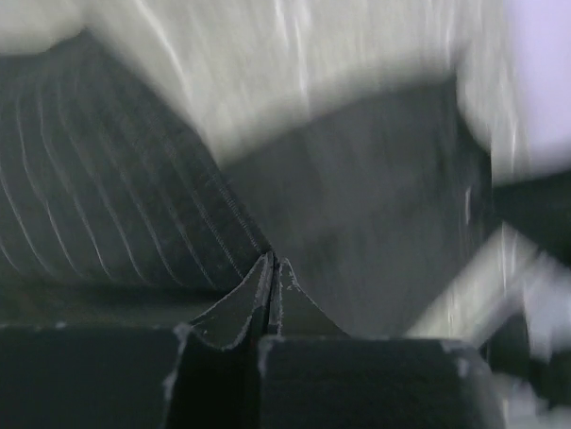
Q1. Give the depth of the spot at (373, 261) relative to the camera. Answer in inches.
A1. 15.3 inches

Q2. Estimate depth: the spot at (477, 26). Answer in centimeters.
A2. 49.2 centimeters

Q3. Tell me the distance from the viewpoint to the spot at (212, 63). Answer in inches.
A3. 11.7 inches

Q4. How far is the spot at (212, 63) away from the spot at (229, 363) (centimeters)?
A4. 29.2 centimeters

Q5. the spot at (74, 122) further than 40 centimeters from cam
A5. Nope

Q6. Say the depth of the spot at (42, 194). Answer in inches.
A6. 9.2 inches

